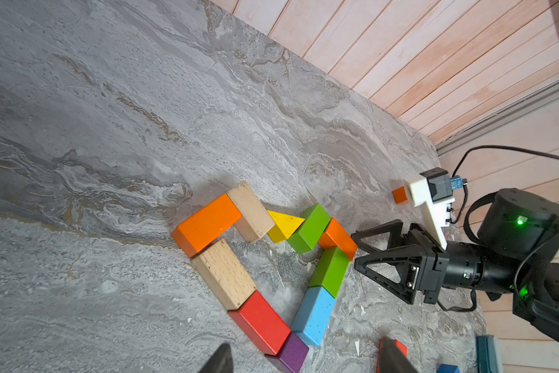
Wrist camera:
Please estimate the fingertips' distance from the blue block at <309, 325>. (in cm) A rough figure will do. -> about 19 centimeters
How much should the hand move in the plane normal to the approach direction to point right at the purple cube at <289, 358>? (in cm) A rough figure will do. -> 2 centimeters to the left, 15 centimeters down
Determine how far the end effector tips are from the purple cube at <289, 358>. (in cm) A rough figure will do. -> about 18 centimeters
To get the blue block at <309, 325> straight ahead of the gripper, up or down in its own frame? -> down
